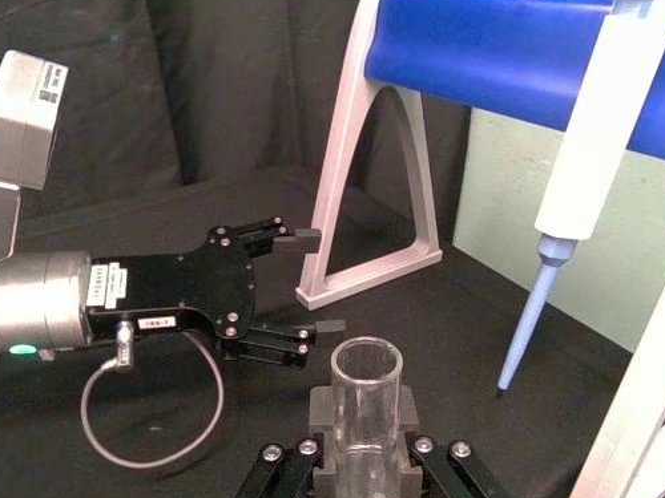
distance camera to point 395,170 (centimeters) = 90.7
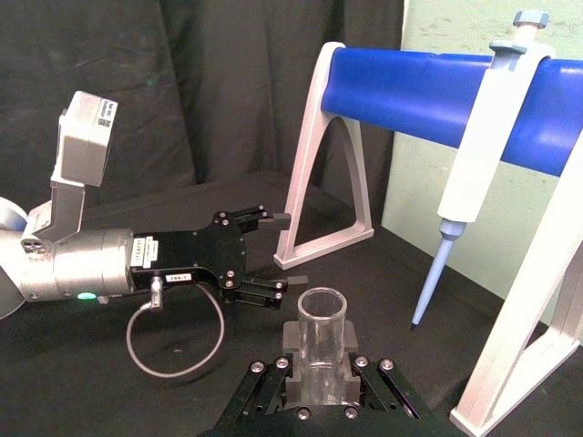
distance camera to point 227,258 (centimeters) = 31.8
